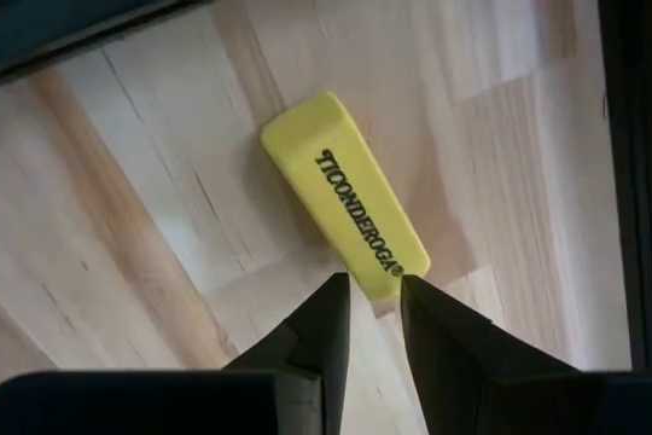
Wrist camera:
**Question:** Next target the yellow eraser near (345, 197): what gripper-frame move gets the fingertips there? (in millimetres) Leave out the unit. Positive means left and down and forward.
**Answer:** (+9, -27, -2)

